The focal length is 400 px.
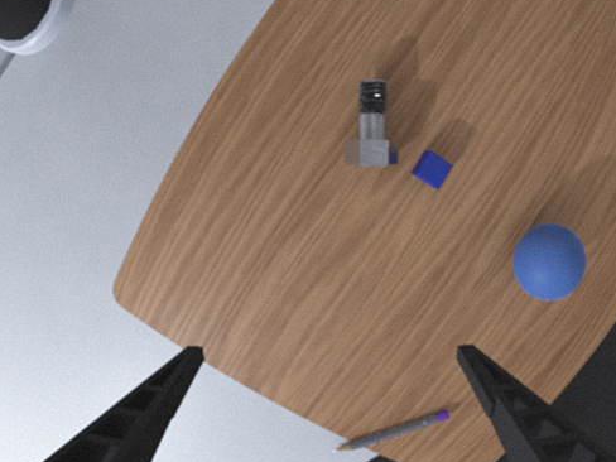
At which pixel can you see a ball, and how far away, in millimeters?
(549, 261), 229 millimeters

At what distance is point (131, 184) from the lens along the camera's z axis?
0.941ft

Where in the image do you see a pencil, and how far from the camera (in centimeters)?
[394,432], 31.0 centimeters

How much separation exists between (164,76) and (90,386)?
0.294m

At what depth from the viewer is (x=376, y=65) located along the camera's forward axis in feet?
0.853

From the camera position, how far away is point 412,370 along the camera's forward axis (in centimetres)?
30.5

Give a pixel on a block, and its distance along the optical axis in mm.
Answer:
(432,169), 254 mm

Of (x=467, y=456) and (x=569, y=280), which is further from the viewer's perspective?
(x=467, y=456)

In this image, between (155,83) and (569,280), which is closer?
(569,280)

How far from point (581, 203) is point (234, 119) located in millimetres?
280

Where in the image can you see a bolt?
(371,129)

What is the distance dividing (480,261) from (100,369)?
348 mm

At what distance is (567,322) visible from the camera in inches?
11.41

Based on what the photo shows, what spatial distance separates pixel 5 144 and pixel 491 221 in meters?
0.423

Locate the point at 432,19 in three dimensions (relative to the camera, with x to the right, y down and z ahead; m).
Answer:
(0.089, -0.154, 0.250)

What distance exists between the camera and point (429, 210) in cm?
27.8

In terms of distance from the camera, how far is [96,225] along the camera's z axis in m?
0.295

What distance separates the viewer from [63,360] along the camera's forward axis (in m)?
0.326

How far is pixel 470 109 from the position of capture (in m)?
0.262

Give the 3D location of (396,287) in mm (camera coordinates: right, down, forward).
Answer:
(67, 42, 291)

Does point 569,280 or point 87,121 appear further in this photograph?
point 87,121
